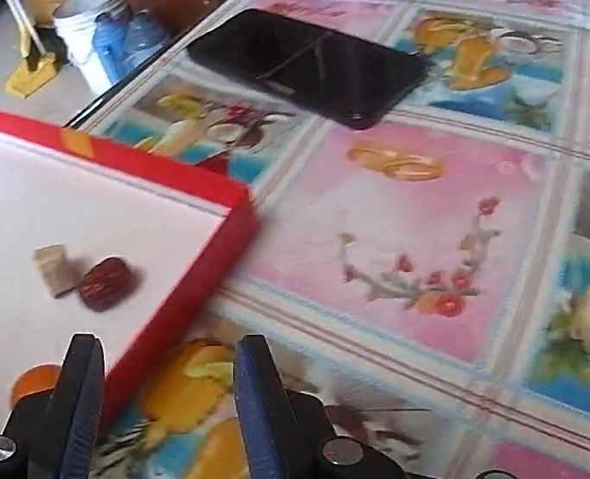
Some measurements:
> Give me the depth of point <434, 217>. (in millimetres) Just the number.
252
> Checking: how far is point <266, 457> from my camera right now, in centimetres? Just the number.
8.6
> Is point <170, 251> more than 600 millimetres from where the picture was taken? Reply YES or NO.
NO
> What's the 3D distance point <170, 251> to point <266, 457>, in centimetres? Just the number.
18.4
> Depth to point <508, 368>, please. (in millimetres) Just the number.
196
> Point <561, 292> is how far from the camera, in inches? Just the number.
8.4
